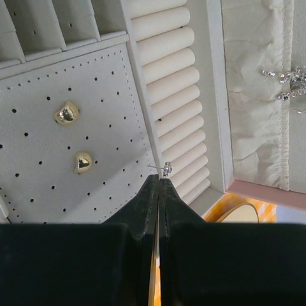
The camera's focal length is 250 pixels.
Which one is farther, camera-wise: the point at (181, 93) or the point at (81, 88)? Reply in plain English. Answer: The point at (181, 93) is further away.
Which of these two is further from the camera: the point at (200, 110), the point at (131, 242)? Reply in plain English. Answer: The point at (200, 110) lies farther out.
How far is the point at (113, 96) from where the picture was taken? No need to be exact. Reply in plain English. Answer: Maybe 0.15m.
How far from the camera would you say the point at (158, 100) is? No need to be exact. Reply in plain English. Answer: Looks like 0.18m.
